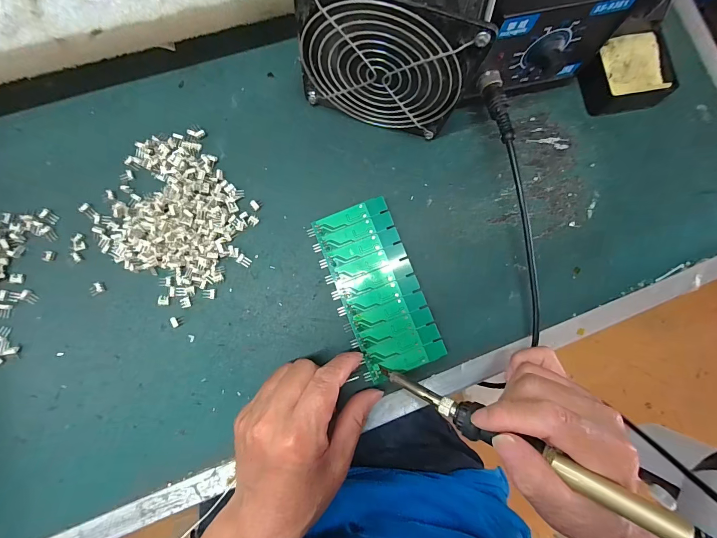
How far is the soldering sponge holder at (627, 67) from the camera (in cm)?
31.1
